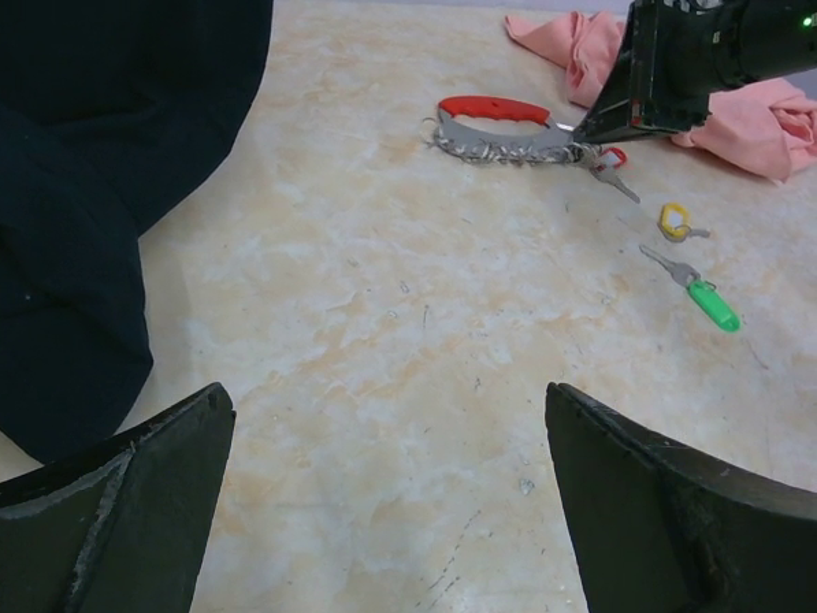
**Which sideways direction is toward the curved red grip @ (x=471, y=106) for the gripper, left or right?**
right

**which way sideways does the green-tagged key need to go in the picture to line up with the gripper?**
left

**quick one: in the image, would the green-tagged key go down or up to get to the curved red grip?**
up

**Does a forward translation of 23 centimetres carry the gripper's fingertips past the point level with the curved red grip? Answer yes or no.**
no

